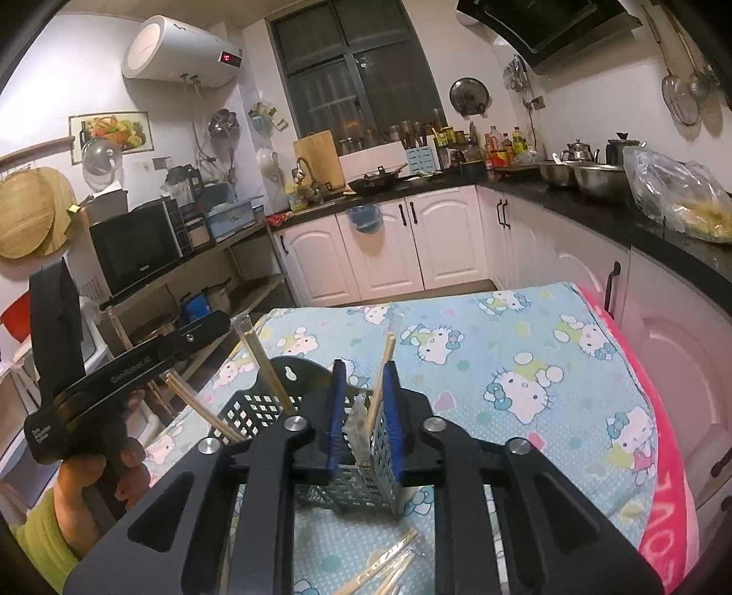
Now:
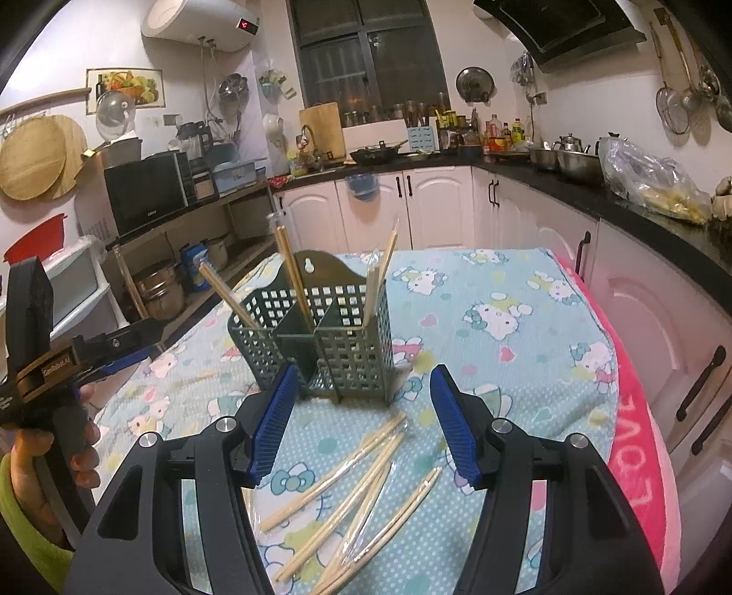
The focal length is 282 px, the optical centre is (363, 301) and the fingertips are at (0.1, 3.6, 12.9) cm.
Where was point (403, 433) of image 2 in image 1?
[413, 553]
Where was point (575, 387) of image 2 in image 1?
[611, 482]
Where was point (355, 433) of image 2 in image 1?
[360, 551]
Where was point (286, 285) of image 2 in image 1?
[269, 392]
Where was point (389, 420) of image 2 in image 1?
[398, 538]
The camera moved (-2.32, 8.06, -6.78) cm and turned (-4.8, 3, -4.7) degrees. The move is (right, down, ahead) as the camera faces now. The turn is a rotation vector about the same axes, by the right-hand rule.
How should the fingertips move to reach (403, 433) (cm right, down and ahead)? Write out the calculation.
Same point in image 1: (413, 553)
Lens distortion: too large to triangulate
Depth ≈ 26.2 cm
Right of the camera ≈ 4.0 cm
Down from the camera ≈ 13.5 cm
Offset = (right, down, depth) - fingertips = (4.0, 13.5, 26.2) - (0.1, 3.6, 12.9) = (3.9, 9.9, 13.3) cm
Between the fingers? no
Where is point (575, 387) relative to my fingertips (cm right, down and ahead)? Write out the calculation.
Same point in image 1: (611, 482)
Lens distortion: too large to triangulate
Depth ≈ 23.6 cm
Right of the camera ≈ 23.6 cm
Down from the camera ≈ 9.7 cm
Offset = (right, down, depth) - fingertips = (23.6, 9.7, 23.6) - (0.1, 3.6, 12.9) = (23.5, 6.1, 10.7) cm
Between the fingers? no
